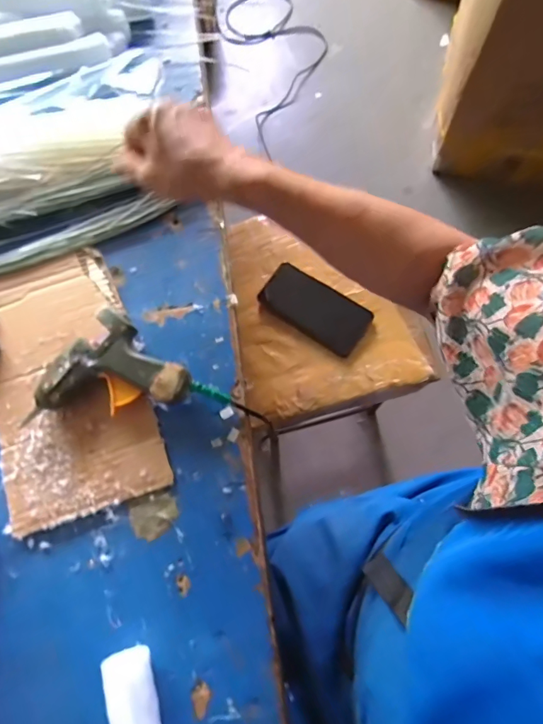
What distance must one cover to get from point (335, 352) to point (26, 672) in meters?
0.49

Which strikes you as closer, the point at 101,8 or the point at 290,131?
the point at 101,8

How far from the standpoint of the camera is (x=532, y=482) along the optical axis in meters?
0.21

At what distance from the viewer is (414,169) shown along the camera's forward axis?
1.33 meters

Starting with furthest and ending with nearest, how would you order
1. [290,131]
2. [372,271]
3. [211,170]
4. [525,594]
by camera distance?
1. [290,131]
2. [372,271]
3. [211,170]
4. [525,594]

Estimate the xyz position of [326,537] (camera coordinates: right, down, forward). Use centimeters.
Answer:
(6.1, 19.4, 46.6)

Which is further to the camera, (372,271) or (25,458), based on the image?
(25,458)

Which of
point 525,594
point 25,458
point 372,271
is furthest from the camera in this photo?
point 25,458

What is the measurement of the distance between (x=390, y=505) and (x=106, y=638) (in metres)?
0.29

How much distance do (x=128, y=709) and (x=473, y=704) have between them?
258 millimetres

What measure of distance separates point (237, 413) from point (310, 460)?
2.334ft

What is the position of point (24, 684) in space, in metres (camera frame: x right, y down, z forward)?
(-0.205, 0.267, 0.351)

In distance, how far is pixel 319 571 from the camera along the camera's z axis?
1.479ft

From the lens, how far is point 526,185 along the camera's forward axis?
111.7 centimetres

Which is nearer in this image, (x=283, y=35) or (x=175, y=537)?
(x=175, y=537)

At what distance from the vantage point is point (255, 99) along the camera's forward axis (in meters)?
1.39

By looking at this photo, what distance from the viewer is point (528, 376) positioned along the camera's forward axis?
0.23m

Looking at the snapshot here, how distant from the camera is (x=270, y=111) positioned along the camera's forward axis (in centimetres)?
133.9

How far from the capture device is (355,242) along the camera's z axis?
343 millimetres

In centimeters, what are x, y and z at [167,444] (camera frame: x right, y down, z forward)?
(-9.7, 7.7, 39.9)

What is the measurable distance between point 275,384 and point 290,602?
28.9cm

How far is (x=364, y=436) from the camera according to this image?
3.512 ft

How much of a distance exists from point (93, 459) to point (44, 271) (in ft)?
0.69
